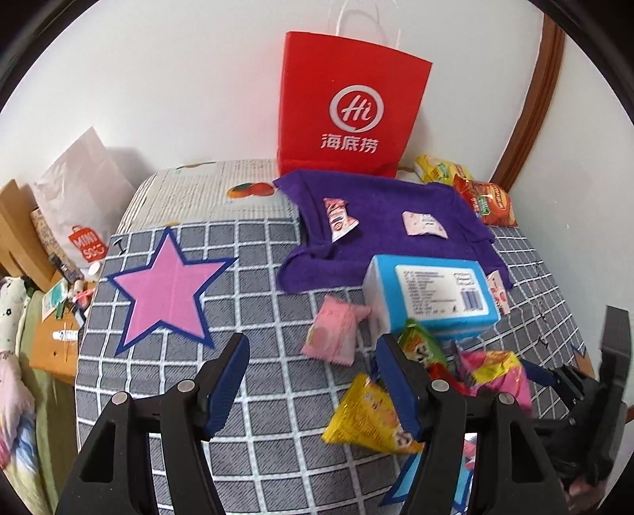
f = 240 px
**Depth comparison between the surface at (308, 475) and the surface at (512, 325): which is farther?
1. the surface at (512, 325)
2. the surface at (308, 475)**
1. the surface at (512, 325)

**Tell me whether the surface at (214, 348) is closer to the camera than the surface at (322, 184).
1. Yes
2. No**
1. Yes

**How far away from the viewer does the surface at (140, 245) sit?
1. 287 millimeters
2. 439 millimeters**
1. 287 millimeters

